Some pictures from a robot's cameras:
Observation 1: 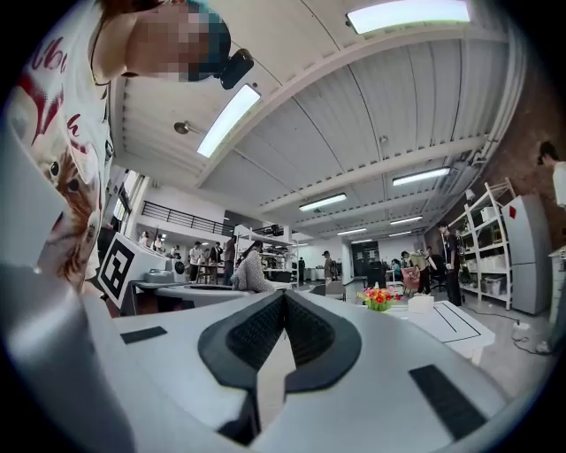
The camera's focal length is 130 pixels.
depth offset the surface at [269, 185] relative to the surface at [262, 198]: -61 cm
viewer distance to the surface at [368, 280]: 292 cm
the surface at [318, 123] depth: 160 cm
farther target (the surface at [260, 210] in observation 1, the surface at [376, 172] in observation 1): The surface at [260, 210] in observation 1
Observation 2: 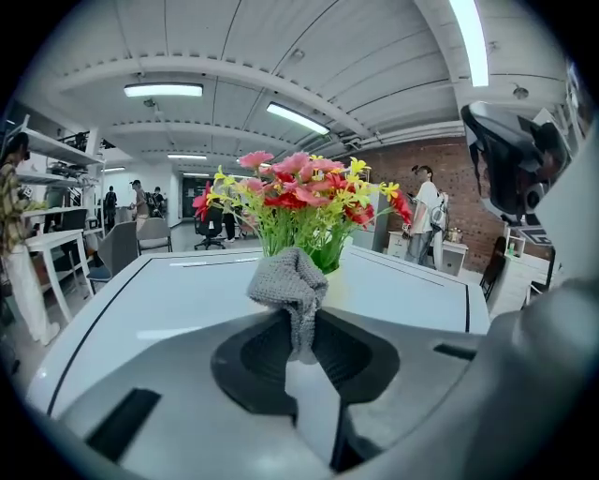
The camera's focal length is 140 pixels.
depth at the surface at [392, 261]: 45 cm
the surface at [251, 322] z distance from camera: 8 cm
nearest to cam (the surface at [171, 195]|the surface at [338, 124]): The surface at [338, 124]
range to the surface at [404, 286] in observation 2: 27 cm
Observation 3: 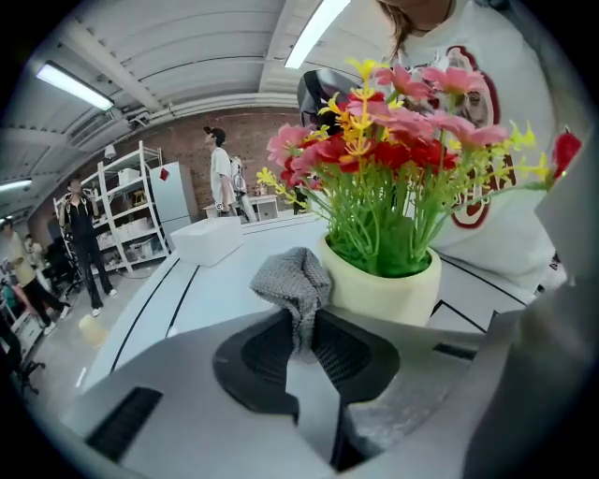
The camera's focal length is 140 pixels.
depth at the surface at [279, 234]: 39 cm
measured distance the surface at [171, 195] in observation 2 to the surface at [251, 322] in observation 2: 616 cm
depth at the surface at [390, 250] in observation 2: 222 cm
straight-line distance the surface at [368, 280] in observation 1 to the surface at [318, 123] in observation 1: 354 cm
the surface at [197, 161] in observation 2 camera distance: 418 cm
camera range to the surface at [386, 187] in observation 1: 294 cm
